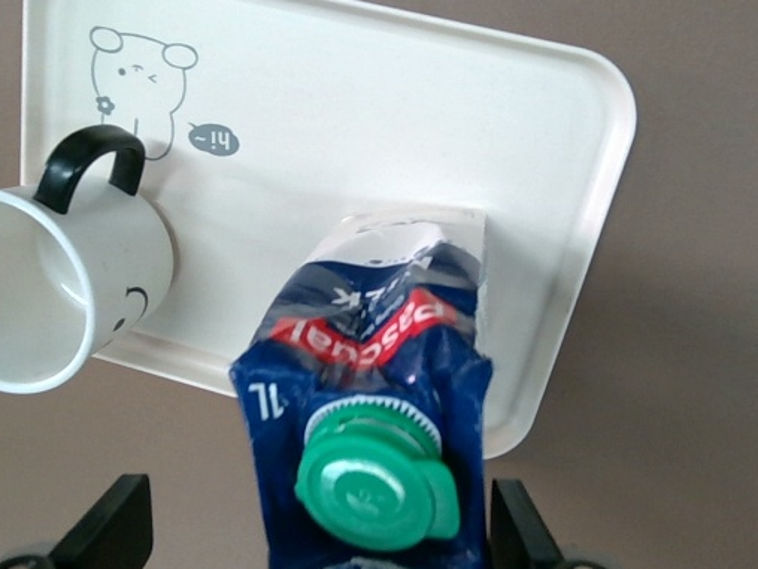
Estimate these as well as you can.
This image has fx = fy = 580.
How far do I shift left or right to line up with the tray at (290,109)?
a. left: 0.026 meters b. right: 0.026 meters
a
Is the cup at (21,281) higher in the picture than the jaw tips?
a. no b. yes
b
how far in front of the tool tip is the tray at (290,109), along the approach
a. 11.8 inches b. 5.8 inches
b
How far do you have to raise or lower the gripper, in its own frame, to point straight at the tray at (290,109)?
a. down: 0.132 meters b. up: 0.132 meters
b
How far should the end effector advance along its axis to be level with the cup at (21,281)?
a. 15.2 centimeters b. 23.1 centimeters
a
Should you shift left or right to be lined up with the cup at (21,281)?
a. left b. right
a
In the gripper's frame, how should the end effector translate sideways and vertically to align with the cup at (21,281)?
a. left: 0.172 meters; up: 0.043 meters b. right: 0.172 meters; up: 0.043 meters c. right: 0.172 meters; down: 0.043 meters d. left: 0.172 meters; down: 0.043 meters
a
